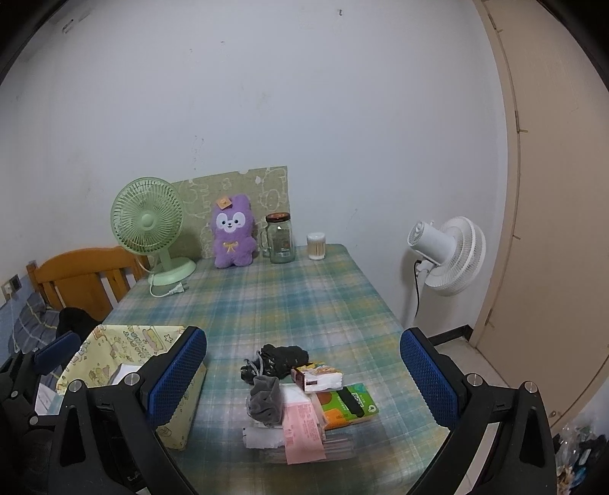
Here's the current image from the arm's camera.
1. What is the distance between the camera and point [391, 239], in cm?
85.9
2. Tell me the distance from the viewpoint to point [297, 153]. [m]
0.696
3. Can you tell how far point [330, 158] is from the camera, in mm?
714
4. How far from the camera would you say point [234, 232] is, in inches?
26.6
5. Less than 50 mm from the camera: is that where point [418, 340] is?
no
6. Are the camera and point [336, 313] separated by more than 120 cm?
no
